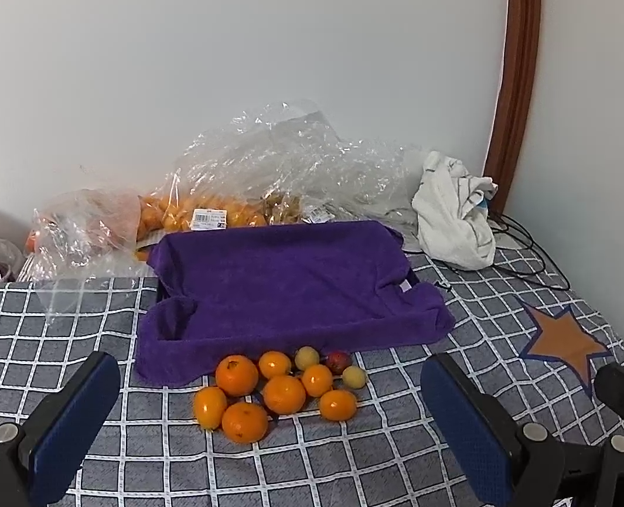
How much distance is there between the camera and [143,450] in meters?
0.269

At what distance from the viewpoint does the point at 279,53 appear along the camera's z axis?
0.543 meters

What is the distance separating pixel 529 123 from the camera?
658mm

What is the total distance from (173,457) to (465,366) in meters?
0.333

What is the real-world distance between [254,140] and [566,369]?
23.66 inches

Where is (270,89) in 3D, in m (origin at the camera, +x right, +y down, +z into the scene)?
(-0.066, -0.283, 0.575)

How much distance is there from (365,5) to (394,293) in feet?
1.624

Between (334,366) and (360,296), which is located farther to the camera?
(360,296)

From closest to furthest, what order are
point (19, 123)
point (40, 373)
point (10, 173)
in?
point (40, 373)
point (19, 123)
point (10, 173)

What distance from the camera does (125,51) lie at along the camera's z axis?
464mm

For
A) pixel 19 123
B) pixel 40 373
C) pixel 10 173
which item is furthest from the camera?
pixel 10 173

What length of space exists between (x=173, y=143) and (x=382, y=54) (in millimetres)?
416

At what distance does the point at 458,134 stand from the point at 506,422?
76.5 centimetres

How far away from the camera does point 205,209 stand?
1.846ft

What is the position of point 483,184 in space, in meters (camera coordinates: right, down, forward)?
(0.293, -0.115, 0.553)

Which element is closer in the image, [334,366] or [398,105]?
[334,366]

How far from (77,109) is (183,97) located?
19.3 cm

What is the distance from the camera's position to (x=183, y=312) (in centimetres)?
40.3

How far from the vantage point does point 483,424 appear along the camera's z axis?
75mm

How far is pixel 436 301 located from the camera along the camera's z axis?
1.388 feet

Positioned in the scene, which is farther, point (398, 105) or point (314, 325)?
point (398, 105)

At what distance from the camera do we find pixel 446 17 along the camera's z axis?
56.4cm

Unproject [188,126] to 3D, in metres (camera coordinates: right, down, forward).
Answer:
(-0.210, -0.221, 0.568)
